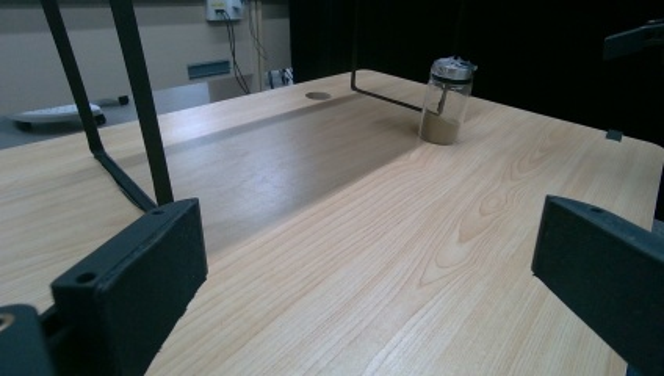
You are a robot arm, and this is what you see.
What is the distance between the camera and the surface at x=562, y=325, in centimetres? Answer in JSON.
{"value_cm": 24.9}
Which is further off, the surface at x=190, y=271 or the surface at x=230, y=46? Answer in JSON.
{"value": "surface at x=230, y=46"}
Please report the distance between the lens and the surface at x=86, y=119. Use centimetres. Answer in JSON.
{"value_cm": 40.7}
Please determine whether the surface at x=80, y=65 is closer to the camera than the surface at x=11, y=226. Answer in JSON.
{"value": false}
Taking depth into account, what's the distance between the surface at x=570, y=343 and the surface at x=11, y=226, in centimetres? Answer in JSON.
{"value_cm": 47.7}
